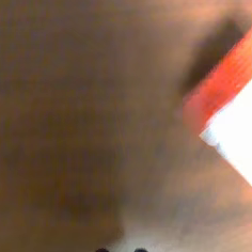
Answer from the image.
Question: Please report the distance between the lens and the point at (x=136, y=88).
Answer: Approximately 10.6cm

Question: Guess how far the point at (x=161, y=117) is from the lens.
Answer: Approximately 10.9cm

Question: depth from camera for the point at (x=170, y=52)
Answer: Approximately 10.9cm

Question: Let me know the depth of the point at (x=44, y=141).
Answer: Approximately 10.1cm

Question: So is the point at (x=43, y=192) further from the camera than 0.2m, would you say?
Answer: No

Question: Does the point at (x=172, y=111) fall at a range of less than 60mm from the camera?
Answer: No

